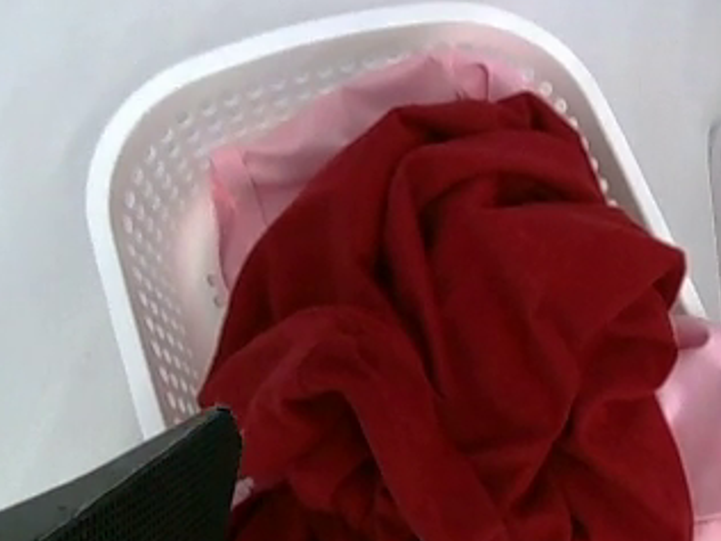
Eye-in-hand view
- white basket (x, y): (144, 151)
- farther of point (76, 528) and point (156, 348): point (156, 348)
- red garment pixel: (455, 425)
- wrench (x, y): No wrench visible
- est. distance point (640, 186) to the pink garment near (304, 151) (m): 0.169
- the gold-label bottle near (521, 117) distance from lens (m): Not in the image
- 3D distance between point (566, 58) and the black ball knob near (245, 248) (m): Not in the image
